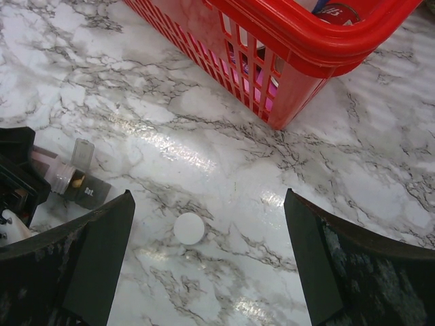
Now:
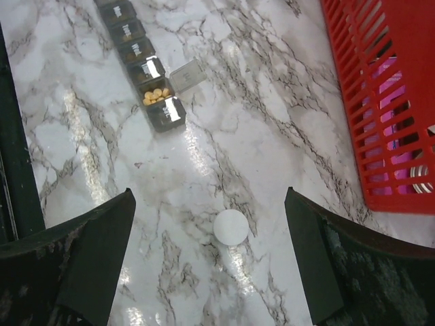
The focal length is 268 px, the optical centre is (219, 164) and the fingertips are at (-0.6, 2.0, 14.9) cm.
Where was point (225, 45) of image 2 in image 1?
[89, 101]
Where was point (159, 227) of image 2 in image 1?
[144, 267]
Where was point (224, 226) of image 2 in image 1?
[185, 230]
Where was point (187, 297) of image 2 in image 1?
[200, 298]
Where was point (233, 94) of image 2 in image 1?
[121, 132]
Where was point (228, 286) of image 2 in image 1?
[221, 268]
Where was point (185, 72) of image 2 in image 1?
[78, 154]
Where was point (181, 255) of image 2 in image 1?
[173, 274]
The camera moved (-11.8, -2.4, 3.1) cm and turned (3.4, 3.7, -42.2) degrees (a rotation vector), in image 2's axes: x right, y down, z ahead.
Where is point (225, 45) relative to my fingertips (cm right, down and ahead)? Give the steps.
Match in image 1: (89, 101)
Lens distortion: small
Corrected for the turn = (89, 101) rotated by (-3.4, -3.7, 42.2) degrees = (143, 38)
Shift in x = 143 - 225 = -82 px
Pixels from centre = 143 - 219 = -76 px
Depth = (focal length * move right - pixels from centre * move ahead) / shift = (268 * (-11.8) - (-76) * 3.1) / (-82) = (-3162.4 - (-235.6)) / (-82) = -2926.8 / (-82) = 35.7 cm
Right of the camera: about 0.9 cm
Down from the camera: about -16.0 cm
Offset = (right, down, depth) - fingertips = (0.9, -16.0, 35.7) - (-0.6, 2.0, 14.9) = (1.5, -18.0, 20.8) cm
Between the fingers? no
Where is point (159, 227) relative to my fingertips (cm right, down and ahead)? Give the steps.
Match in image 1: (144, 267)
Lens distortion: small
Corrected for the turn = (144, 267) rotated by (-3.4, -3.7, 42.2) degrees = (67, 200)
Shift in x = 67 - 159 = -92 px
Pixels from centre = 67 - 219 = -152 px
Depth = (focal length * move right - pixels from centre * move ahead) / shift = (268 * (-11.8) - (-152) * 3.1) / (-92) = (-3162.4 - (-471.2)) / (-92) = -2691.2 / (-92) = 29.3 cm
Right of the camera = (x - centre x) * depth / focal length = (159 - 219) * 29.3 / 268 = -6.6 cm
Down from the camera = (y - centre y) * depth / focal length = (227 - 164) * 29.3 / 268 = 6.9 cm
Offset = (right, down, depth) - fingertips = (-6.6, 6.9, 29.3) - (-0.6, 2.0, 14.9) = (-6.0, 4.9, 14.4) cm
Between the fingers? no
